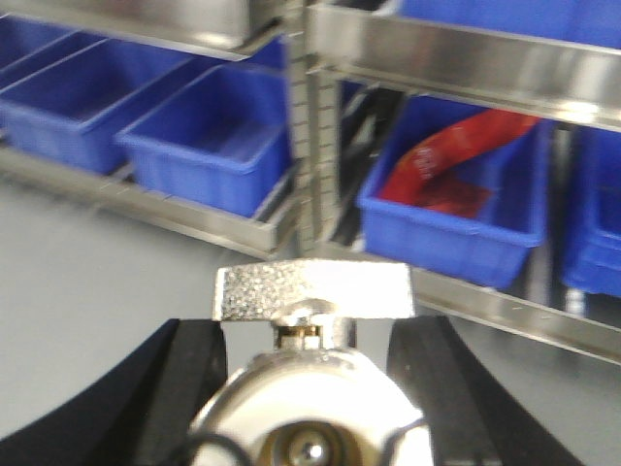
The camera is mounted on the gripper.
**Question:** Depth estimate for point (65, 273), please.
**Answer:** The depth is 54.1 in.

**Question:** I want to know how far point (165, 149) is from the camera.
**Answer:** 43.7 in, roughly.

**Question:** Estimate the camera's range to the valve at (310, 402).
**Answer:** Approximately 3.7 in.

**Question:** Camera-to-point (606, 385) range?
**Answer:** Roughly 40.7 in.

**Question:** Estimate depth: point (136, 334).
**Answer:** 47.5 in.

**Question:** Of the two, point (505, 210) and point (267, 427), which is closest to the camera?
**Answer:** Point (267, 427).

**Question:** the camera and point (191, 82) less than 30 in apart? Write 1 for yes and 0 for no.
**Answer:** 0

